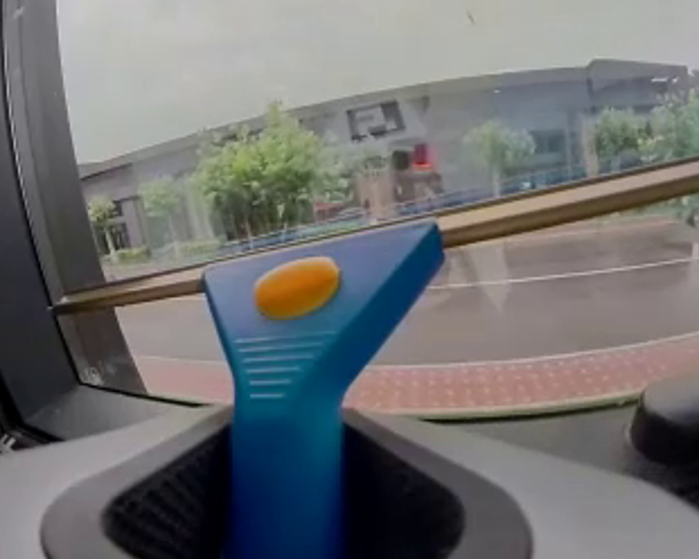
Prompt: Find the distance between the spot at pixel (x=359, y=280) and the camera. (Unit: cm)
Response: 10.9 cm.

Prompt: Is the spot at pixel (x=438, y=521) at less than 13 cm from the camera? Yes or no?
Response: Yes.

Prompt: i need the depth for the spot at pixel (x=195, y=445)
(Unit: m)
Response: 0.070 m.

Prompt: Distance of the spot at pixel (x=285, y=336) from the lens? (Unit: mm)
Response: 101 mm.

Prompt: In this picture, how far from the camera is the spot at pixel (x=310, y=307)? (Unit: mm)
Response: 105 mm.

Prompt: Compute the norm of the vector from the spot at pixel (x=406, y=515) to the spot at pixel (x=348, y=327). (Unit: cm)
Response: 5.1 cm.

